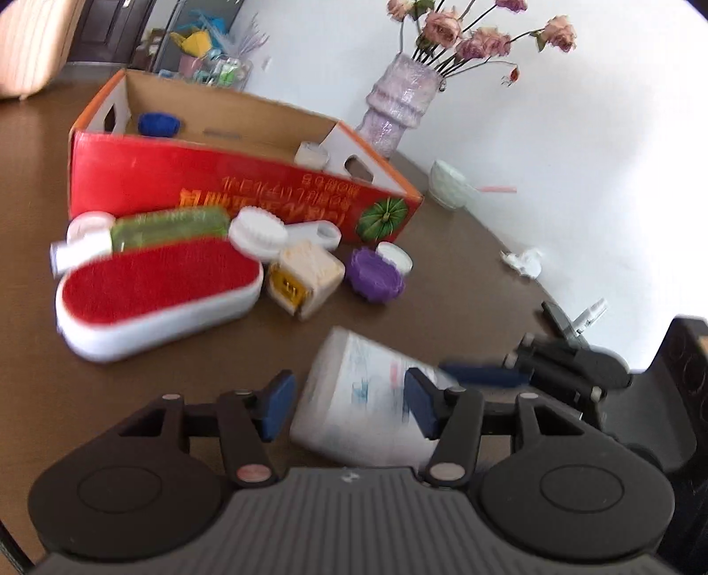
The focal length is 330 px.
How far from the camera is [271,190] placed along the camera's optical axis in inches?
9.55

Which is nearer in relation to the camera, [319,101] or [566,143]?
[566,143]

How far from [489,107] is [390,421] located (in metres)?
0.827

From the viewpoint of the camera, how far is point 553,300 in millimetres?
623

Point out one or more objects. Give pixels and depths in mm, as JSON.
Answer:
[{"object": "red-and-white brush", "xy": [159, 291], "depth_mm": 149}, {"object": "green bottle", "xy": [163, 228], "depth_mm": 177}, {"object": "red open cardboard box", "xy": [230, 176], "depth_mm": 214}, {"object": "white plastic jar", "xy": [367, 393], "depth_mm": 140}, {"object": "white bowl", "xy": [449, 183], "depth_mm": 620}, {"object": "blue lid", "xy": [158, 122], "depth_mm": 294}]

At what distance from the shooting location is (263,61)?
5.052 ft

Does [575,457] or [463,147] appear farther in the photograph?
[463,147]

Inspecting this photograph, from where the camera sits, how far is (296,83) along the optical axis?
4.297 ft

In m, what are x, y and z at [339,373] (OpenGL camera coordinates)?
(-0.006, -0.034, -0.142)

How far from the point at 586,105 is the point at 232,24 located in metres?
2.831

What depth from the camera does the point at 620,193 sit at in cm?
48.5

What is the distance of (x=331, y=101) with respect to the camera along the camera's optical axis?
3.768 ft

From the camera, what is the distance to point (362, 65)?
3.335ft

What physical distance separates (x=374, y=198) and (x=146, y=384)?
0.246 m

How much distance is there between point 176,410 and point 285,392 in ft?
0.136

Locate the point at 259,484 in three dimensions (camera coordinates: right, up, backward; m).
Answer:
(-0.018, -0.037, -0.056)

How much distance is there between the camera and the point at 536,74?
1.865ft

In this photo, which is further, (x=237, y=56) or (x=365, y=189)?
(x=237, y=56)
